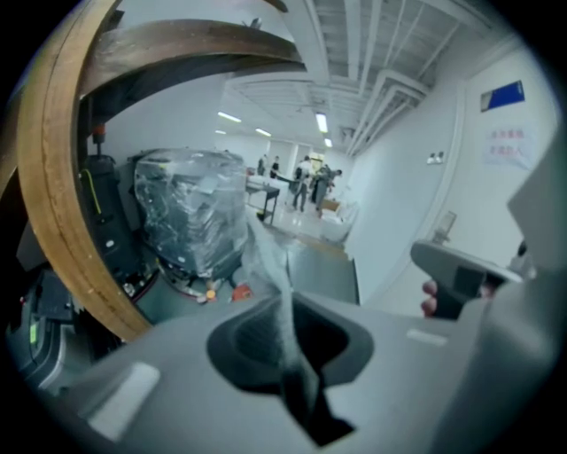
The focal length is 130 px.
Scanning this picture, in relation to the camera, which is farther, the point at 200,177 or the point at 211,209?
the point at 211,209

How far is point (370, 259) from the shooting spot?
1.29 meters

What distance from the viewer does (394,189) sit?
1192 mm

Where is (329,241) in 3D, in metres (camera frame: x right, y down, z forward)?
(0.959, 0.297, 2.742)

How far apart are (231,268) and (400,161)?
2132mm

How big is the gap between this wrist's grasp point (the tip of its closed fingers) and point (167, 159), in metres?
0.78

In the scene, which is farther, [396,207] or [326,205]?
[326,205]

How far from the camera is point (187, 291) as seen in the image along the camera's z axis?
0.85 m

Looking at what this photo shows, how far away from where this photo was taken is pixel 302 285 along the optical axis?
51.59 inches

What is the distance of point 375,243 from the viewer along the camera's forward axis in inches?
51.98

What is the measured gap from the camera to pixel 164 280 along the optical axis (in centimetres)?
91.9

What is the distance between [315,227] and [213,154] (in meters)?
2.83

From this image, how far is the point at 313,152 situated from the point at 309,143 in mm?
339

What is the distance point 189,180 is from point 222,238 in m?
0.47

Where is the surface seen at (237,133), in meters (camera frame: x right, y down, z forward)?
(-1.687, -3.468, 4.187)

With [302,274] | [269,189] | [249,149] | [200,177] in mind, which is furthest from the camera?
[249,149]

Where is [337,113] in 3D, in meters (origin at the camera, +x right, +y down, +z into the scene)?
(1.222, -2.634, 2.397)

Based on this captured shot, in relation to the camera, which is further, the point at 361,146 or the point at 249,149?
the point at 249,149

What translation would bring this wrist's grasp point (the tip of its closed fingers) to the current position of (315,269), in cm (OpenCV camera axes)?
(39.4, 46.8, 150.4)

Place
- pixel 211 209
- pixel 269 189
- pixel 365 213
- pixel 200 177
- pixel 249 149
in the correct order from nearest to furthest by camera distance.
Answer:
pixel 200 177
pixel 211 209
pixel 365 213
pixel 269 189
pixel 249 149

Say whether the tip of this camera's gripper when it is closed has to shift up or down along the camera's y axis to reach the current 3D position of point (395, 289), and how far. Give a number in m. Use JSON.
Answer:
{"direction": "down", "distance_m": 0.369}

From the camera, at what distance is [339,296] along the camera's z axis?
1284mm

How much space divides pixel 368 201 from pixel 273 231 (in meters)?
1.69

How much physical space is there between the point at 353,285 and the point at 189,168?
6.118ft

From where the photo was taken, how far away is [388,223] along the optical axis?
1.16 metres

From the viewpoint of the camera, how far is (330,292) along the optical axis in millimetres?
1319

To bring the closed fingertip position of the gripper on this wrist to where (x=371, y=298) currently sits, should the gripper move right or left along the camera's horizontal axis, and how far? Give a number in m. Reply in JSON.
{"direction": "right", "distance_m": 0.744}
